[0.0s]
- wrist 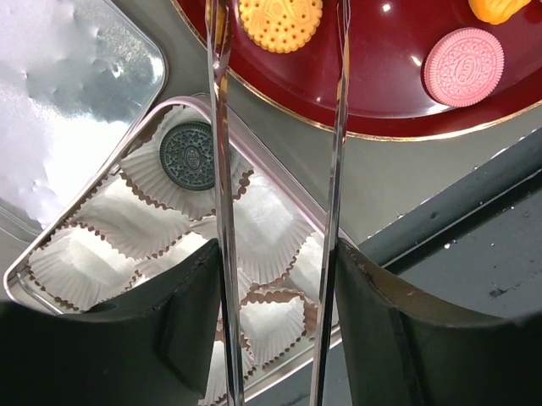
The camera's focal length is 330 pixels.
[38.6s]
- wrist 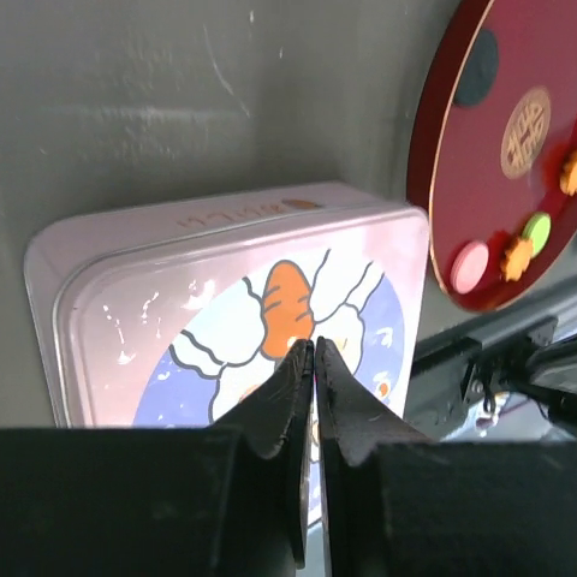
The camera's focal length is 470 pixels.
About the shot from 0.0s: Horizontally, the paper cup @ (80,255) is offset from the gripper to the left.
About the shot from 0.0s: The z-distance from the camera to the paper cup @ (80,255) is 9.9 inches.
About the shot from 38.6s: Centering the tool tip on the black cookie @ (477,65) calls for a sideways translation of 3.9 inches right.
